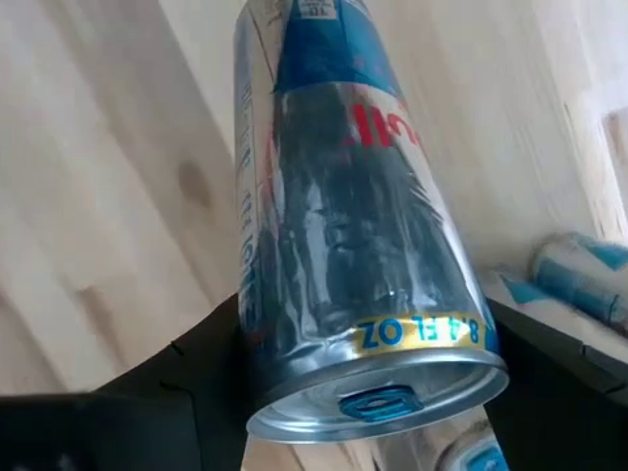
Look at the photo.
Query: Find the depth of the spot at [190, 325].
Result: approx. 12.6 inches
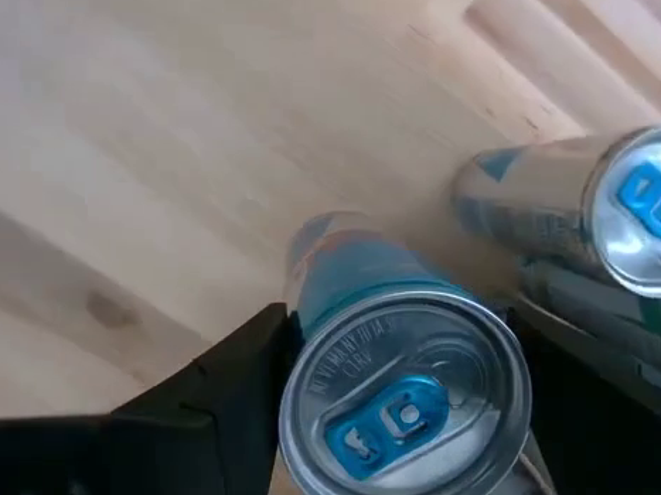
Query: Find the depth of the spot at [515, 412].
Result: approx. 3.6 inches
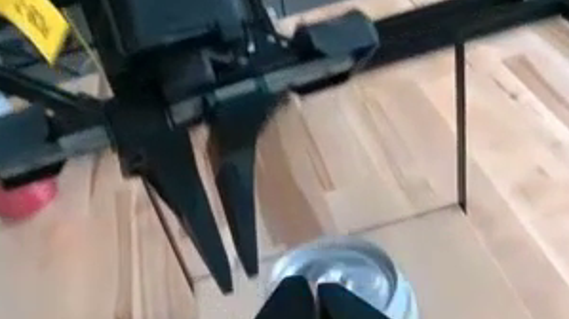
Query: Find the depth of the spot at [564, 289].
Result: approx. 16.6 inches
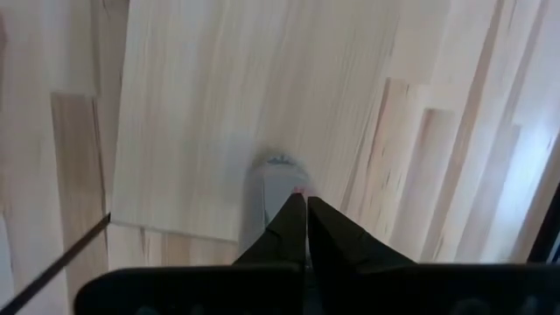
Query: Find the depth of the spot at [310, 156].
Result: approx. 9.6 inches
